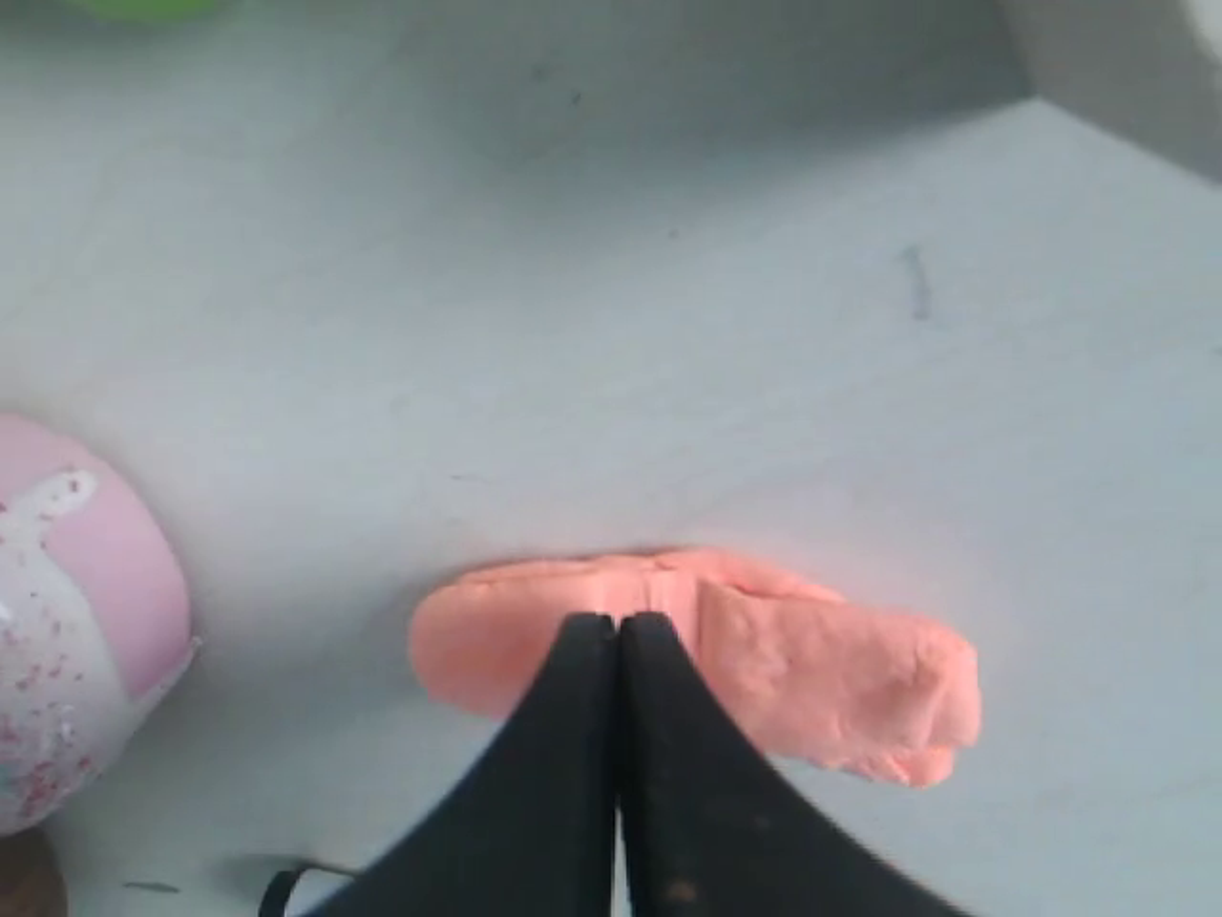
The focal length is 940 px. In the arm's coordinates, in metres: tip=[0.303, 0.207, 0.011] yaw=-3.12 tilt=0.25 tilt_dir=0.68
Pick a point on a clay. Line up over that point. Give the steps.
Clay: at (823, 671)
Spot straight below the gripper: (641, 601)
Offset right in the picture ≈ 0.026 m
Offset up in the picture ≈ -0.002 m
Picture right, in the arm's axes = (cos(yaw), sin(yaw)) = (cos(-3.12), sin(-3.12)) = (-1.000, -0.022)
Picture up, in the arm's axes = (-sin(yaw), cos(yaw)) = (0.022, -1.000)
Move = offset right × picture right + offset up × picture up = 0.026 × (-1.000, -0.022) + (-0.002) × (0.022, -1.000) = (-0.026, 0.001) m
Goal = tip + move = (0.303, 0.207) + (-0.026, 0.001) = (0.277, 0.208) m
Distance to move = √((-0.026)² + 0.001²) = 0.026 m
Already lined up (within 0.02 m)? 0.026 ≥ 0.02, so no
